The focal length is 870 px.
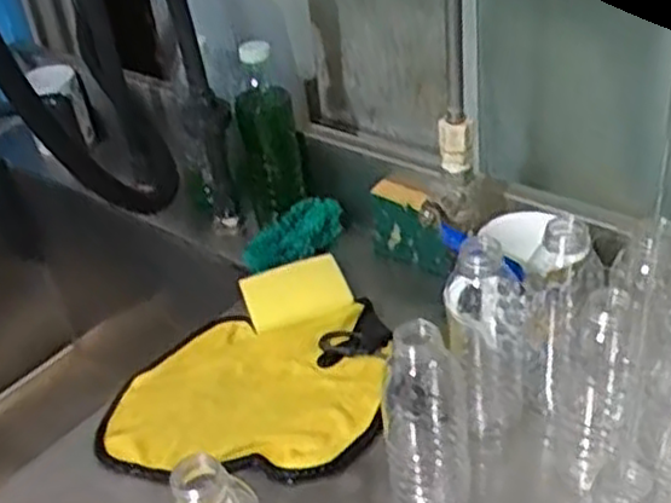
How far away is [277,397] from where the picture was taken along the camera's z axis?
763mm

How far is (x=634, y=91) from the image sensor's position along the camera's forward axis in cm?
80.1

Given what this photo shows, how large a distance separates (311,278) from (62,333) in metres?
0.74

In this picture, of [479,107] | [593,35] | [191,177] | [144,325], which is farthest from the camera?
[144,325]

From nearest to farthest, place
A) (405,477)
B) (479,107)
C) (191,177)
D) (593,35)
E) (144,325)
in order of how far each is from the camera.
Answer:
(405,477), (593,35), (479,107), (191,177), (144,325)

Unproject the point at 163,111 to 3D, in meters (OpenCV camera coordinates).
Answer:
(-0.221, -0.180, 1.120)

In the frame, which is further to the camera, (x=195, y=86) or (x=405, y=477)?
(x=195, y=86)

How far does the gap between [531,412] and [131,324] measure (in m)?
0.77

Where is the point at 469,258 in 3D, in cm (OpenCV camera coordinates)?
(9.7, 0.5, 63.3)

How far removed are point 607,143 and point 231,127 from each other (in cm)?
38.7

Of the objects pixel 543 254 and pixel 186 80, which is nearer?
pixel 543 254

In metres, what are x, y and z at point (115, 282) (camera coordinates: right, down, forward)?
(-0.367, 0.051, 1.452)

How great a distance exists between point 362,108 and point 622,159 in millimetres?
359

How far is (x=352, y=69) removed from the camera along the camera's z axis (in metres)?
1.06

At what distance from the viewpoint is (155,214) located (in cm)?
93.5

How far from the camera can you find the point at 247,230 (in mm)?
1010

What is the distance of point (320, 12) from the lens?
3.376 ft

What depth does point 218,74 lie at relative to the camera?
3.112 feet

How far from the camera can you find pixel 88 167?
2.762 feet

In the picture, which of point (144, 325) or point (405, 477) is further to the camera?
point (144, 325)

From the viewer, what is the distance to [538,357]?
72.2 centimetres

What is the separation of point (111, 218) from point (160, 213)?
0.39m

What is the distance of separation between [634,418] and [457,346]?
0.15 metres
